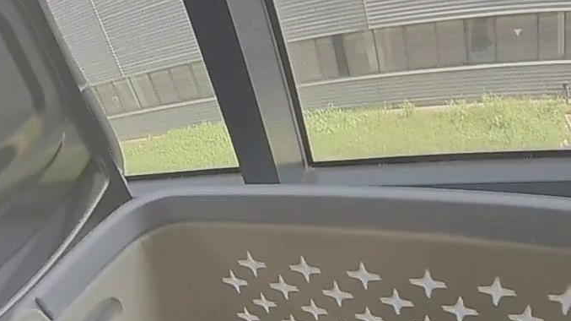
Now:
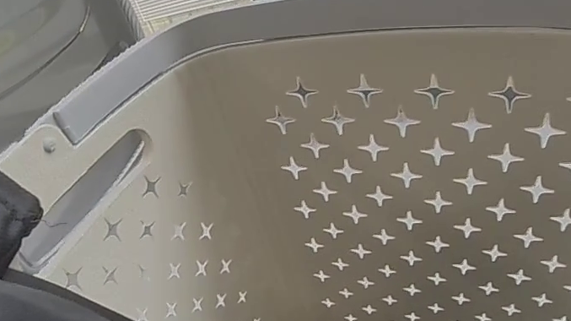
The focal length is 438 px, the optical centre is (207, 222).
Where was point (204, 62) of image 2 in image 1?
[166, 234]
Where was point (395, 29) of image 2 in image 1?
[329, 226]
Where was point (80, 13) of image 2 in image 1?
[58, 130]
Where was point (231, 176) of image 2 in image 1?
out of view
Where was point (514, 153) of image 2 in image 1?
out of view
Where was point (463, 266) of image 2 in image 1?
out of view
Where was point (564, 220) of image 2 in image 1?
out of view
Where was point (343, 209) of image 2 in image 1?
out of view
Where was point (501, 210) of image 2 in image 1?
out of view
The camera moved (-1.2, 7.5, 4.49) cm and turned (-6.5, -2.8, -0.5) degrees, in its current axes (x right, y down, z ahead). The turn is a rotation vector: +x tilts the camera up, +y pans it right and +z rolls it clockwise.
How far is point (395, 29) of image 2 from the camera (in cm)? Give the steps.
In image 1: (329, 226)
Lens distortion: too large to triangulate
Depth by eye ≈ 20.7 cm
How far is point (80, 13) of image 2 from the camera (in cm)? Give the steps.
In image 1: (58, 130)
Lens distortion: too large to triangulate
Depth by eye ≈ 48.9 cm
